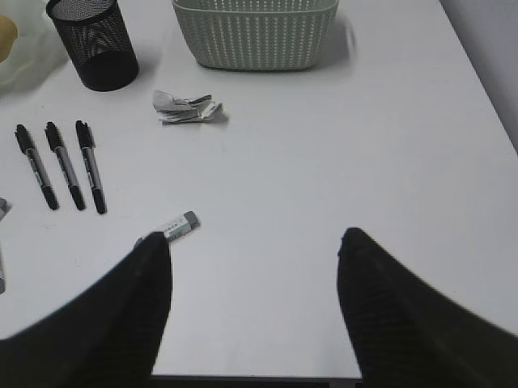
### How far are the tips of the gripper jaws from the basket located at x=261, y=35?
15.8 inches.

### How far are the tips of the gripper jaws from the black pen located at x=27, y=149?
16.3 inches.

